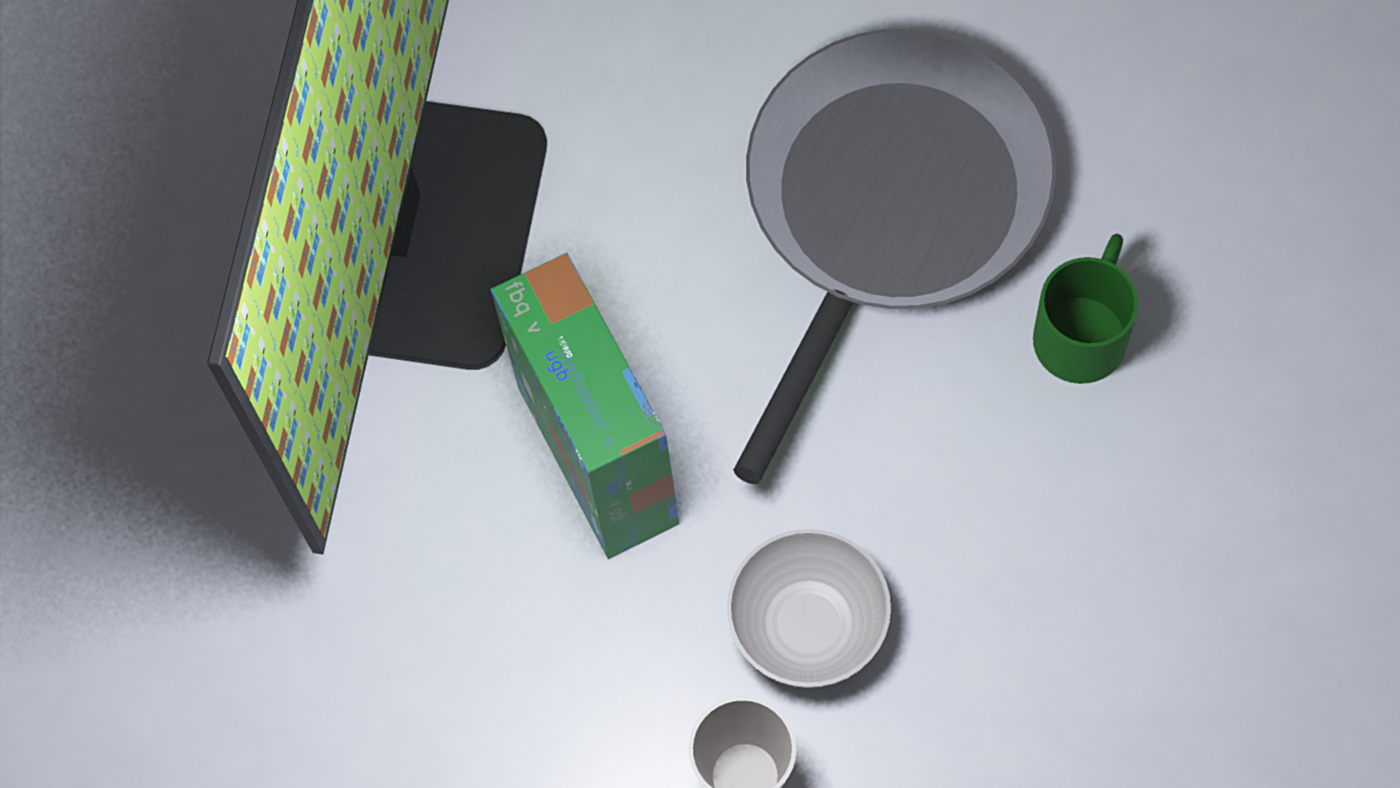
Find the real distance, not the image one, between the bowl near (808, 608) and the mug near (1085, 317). The Euclidean distance from the bowl near (808, 608) to the mug near (1085, 317) measures 0.32 m.
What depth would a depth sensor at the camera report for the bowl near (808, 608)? The estimated depth of the bowl near (808, 608) from the camera is 2.08 m.
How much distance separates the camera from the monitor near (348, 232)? The distance from the camera to the monitor near (348, 232) is 1.94 m.
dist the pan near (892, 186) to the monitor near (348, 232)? Going straight from the pan near (892, 186) to the monitor near (348, 232) covers 0.48 m.
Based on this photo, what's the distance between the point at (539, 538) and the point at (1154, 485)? A string stretched from the point at (539, 538) to the point at (1154, 485) would measure 0.47 m.
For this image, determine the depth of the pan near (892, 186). In this image, the depth of the pan near (892, 186) is roughly 2.20 m.
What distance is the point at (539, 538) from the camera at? The point at (539, 538) has a depth from the camera of 2.11 m.
